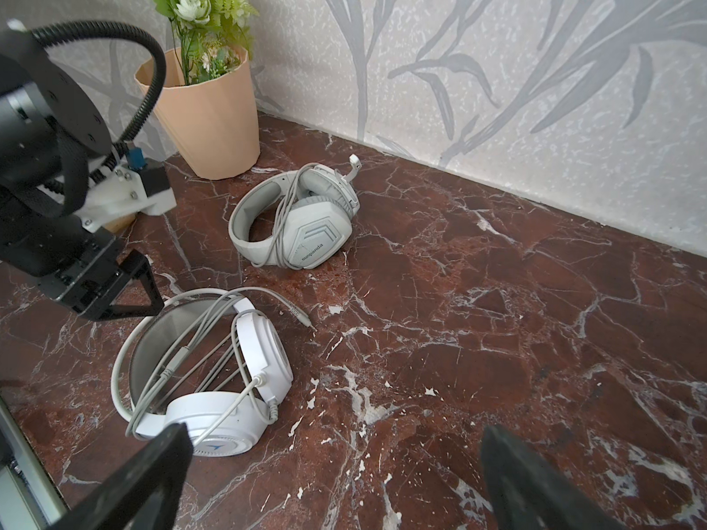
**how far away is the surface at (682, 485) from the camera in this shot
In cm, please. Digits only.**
31.6

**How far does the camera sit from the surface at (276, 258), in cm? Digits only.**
41.6

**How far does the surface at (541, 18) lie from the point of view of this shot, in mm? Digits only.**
444

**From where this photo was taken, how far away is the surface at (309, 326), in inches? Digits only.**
15.9

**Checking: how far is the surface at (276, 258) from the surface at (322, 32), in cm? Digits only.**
48.3

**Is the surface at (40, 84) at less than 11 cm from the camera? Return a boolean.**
False

